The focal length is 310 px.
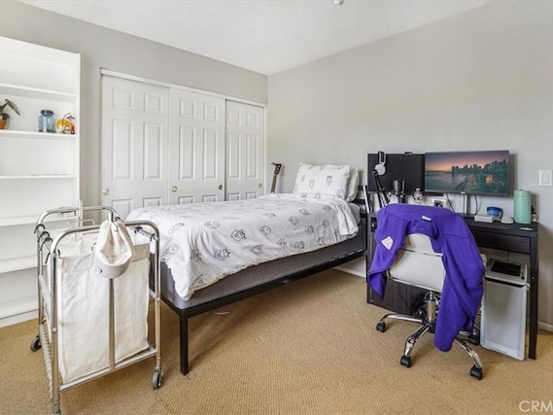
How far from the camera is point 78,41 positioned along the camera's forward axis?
2813mm

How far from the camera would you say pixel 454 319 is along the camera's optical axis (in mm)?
1745

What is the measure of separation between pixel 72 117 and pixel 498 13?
368 cm

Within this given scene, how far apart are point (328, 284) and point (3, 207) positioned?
9.90 ft

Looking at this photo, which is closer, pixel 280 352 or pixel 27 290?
pixel 280 352

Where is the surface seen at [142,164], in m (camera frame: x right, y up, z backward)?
(-1.43, 0.46, -3.32)

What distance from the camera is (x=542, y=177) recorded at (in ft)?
7.92

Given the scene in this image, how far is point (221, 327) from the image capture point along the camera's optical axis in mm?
2397

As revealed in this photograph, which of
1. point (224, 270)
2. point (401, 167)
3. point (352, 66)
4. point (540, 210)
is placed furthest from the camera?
point (352, 66)

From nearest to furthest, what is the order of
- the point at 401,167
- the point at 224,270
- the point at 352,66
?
the point at 224,270
the point at 401,167
the point at 352,66

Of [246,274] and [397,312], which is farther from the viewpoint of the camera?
[397,312]

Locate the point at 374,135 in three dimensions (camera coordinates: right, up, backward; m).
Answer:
(1.06, 0.78, -3.42)

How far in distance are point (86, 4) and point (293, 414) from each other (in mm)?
3359

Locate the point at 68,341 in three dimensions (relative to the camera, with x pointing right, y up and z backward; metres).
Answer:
(-0.97, -0.63, -1.44)

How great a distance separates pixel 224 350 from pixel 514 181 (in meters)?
2.57

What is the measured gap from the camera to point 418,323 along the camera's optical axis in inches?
87.5

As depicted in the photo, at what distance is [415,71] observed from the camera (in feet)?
10.2

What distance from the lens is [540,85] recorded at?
7.90ft

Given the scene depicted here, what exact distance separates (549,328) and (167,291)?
111 inches

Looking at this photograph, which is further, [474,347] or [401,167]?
[401,167]

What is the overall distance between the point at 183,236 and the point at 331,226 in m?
1.50

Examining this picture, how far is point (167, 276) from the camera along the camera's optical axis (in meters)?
2.04

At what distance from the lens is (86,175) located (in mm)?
2932
